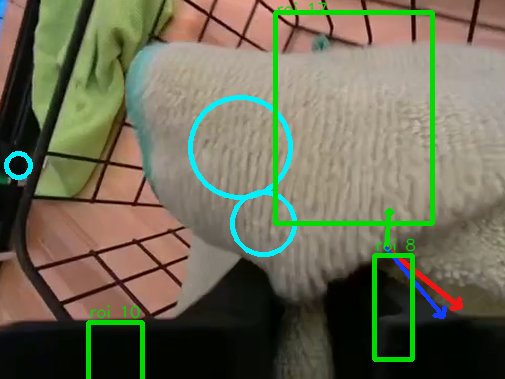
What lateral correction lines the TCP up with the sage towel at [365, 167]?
Close to 1.1 cm right.
